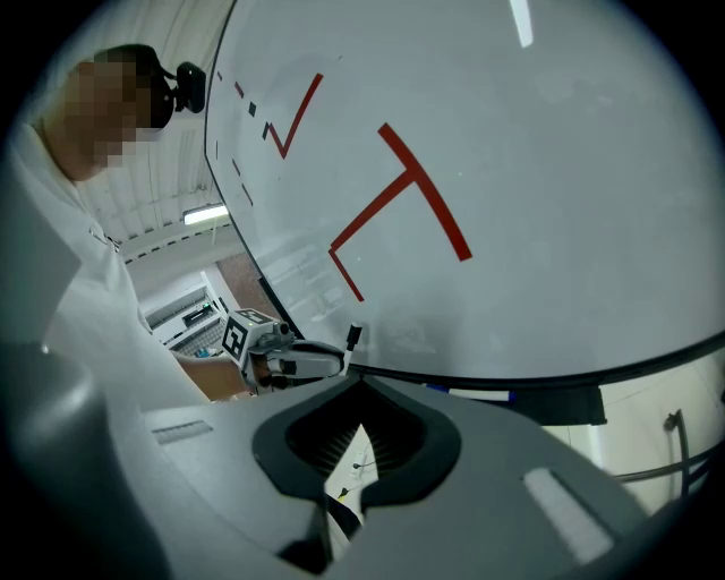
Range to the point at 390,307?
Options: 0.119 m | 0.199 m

0.199 m

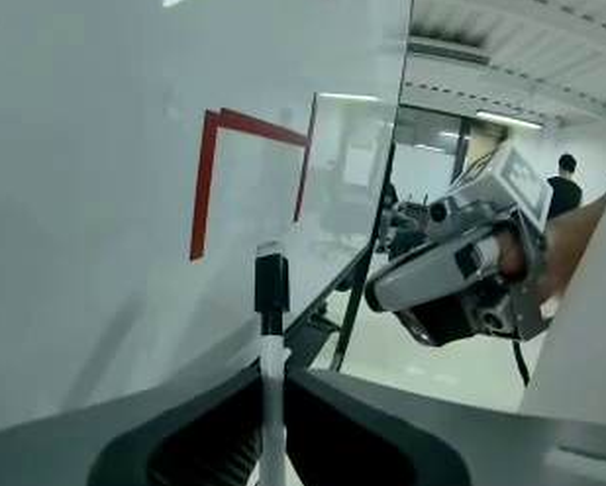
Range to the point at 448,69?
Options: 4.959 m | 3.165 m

3.165 m

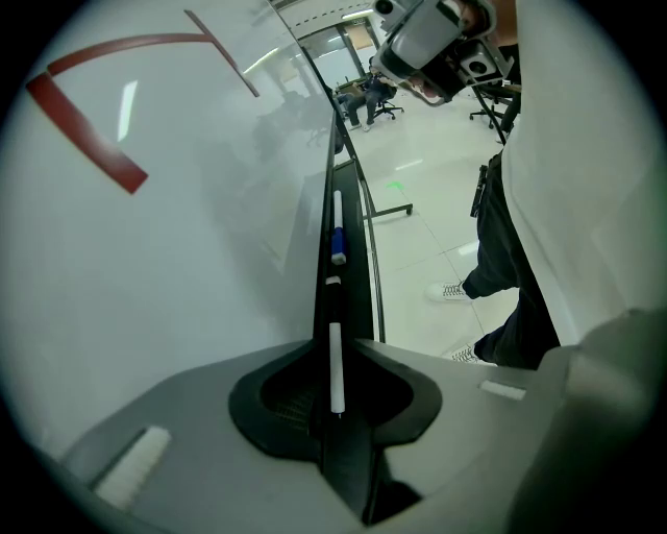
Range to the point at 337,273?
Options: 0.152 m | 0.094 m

0.152 m

